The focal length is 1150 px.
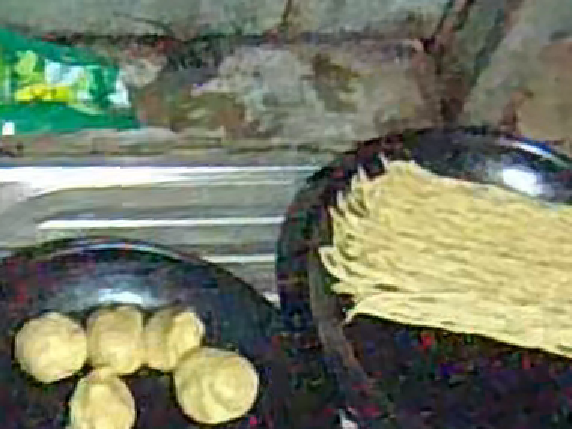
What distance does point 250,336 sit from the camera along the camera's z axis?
0.72 metres

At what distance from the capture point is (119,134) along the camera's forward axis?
79.6 centimetres

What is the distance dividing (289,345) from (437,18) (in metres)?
0.28

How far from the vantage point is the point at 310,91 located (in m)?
0.87

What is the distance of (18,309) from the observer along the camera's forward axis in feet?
2.34

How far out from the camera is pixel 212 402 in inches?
27.40

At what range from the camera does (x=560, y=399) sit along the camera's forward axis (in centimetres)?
78.1

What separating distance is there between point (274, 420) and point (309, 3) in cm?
30.1

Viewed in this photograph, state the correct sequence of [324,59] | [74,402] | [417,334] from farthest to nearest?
[324,59] → [417,334] → [74,402]

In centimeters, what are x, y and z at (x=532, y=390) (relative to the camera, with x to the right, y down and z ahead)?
(15.5, 11.2, 78.2)

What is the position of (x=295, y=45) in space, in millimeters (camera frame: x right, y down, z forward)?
(7, -128, 879)

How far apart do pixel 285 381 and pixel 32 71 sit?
10.81 inches

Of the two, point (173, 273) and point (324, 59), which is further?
point (324, 59)

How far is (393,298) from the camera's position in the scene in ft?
2.53

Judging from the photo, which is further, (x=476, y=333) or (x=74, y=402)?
(x=476, y=333)

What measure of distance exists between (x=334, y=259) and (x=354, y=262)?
1.4 centimetres

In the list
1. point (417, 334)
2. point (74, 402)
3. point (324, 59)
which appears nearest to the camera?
point (74, 402)

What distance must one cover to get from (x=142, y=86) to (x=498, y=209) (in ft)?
0.86

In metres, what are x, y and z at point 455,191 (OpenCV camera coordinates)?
(0.115, -0.017, 0.824)

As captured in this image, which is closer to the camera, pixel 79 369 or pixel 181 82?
pixel 79 369

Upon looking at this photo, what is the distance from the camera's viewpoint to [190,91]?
838 millimetres

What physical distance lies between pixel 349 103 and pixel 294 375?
9.49 inches

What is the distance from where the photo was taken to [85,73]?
806 millimetres
